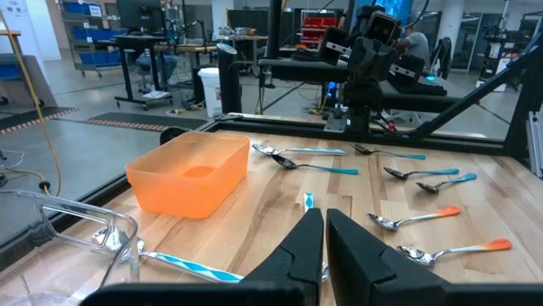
Looking from the camera, where would a wedge on the spoon @ (498, 244) stop it from drifting sideways into the light-blue patterned handle @ (217, 276), right or left?
left
If the spoon @ (498, 244) were slid straight up to the top edge of the photo, would it still be in the right half?
yes
